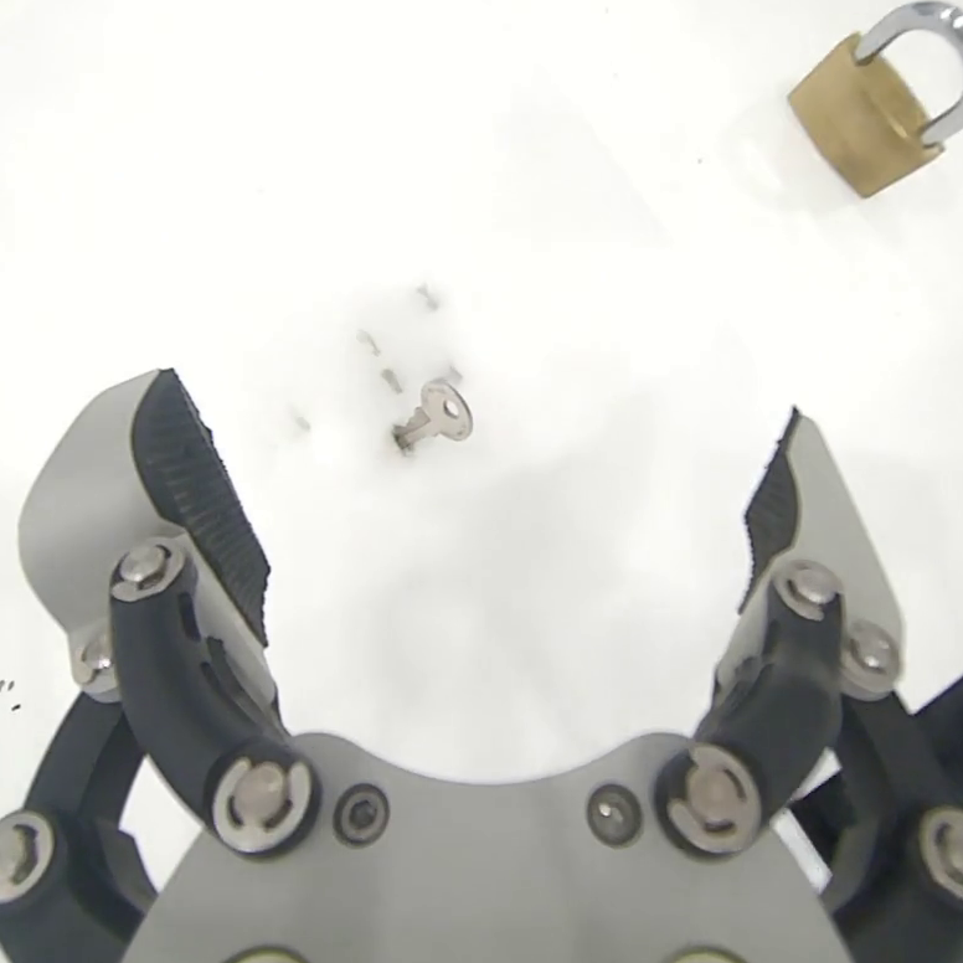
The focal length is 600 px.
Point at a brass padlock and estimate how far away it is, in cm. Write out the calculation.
Position in the image: (863, 116)
Endpoints: (863, 34), (941, 150)
Size in pixels = sqrt((941 - 863)**2 + (150 - 34)**2) = 140 px
Physical size ~ 4.1 cm
Depth = focal length * physical size / size in pixels = 600 * 4.1 / 140 = 17.6 cm
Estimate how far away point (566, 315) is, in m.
0.194
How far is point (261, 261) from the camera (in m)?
0.190
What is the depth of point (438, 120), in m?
0.194
